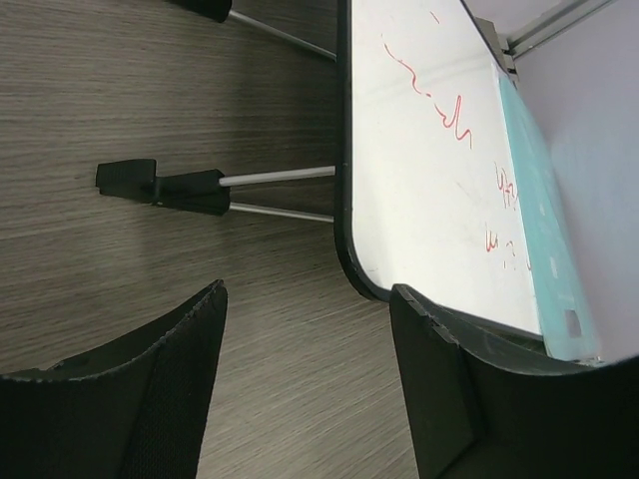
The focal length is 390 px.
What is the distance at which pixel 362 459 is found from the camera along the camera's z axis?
276 millimetres

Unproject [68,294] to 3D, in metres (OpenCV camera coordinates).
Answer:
(-0.130, 0.027, 0.200)

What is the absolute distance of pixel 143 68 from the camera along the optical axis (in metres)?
0.245

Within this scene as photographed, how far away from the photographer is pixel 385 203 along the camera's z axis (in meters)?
0.174

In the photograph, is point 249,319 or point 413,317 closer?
point 413,317

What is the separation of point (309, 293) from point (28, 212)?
0.171 metres

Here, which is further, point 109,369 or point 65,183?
point 65,183

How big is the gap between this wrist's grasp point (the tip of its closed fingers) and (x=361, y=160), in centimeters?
5.8

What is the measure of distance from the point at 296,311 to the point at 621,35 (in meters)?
0.556

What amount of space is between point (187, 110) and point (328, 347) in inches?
7.42

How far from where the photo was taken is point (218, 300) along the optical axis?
13.5cm

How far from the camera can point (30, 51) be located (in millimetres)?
213

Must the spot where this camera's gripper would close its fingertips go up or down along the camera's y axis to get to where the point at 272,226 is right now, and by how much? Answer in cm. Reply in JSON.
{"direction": "up", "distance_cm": 2.9}

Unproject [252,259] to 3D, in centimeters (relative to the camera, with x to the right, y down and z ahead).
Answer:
(-4.5, 1.2, 26.0)

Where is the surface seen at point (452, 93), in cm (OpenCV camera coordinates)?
(9.4, -10.6, 27.8)

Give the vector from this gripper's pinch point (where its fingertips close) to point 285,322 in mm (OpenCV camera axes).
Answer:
(-20, 36, 115)

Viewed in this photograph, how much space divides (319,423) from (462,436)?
20.3 centimetres

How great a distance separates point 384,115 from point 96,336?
18.5cm

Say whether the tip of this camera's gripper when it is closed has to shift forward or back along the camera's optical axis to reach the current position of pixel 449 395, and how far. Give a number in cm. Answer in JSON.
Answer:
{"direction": "back", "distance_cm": 6.2}

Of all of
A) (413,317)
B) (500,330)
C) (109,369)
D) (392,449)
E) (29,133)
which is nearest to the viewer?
(109,369)

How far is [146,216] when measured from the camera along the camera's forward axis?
9.00 inches

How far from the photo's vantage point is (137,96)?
0.240m

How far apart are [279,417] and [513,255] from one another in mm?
222

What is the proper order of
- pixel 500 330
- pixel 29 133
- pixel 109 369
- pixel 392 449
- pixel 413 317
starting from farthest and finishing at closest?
pixel 392 449 > pixel 500 330 > pixel 29 133 > pixel 413 317 > pixel 109 369

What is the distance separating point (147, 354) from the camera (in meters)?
0.080

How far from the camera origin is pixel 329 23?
0.346m
